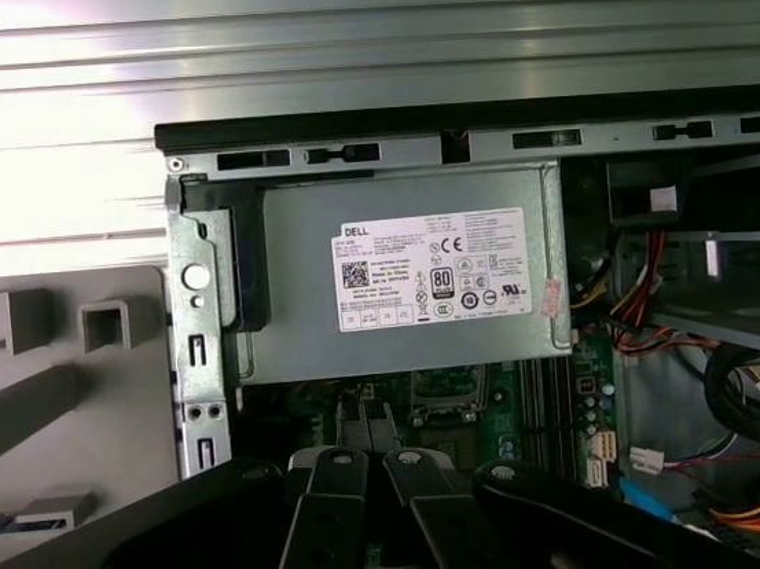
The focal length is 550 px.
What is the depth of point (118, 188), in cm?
36.6
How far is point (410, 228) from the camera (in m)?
0.216
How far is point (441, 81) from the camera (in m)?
0.370
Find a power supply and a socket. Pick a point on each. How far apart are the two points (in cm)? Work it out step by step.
Power supply: pixel (414, 274), depth: about 21.6 cm
Socket: pixel (444, 386), depth: about 36.0 cm
Gap across the image: about 9.0 cm
Depth gap = 36.0 - 21.6 = 14.4 cm
Distance = sqrt(gap across the image^2 + depth gap^2) = sqrt(9.0^2 + 14.4^2) = 17.0 cm
